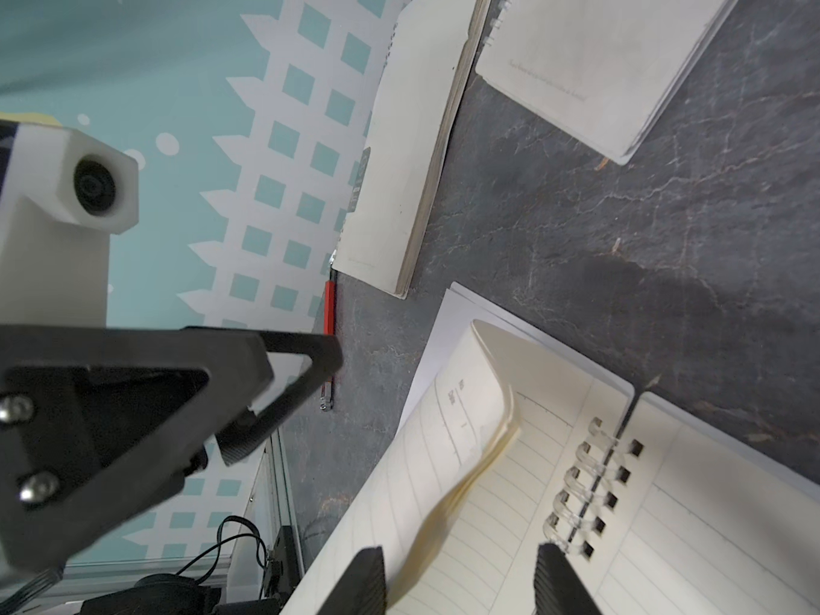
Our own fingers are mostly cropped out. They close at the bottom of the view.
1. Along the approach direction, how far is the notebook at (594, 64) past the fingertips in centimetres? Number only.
16.3
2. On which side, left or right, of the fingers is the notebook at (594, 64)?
right
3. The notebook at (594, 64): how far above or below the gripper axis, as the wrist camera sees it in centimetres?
up: 11.5
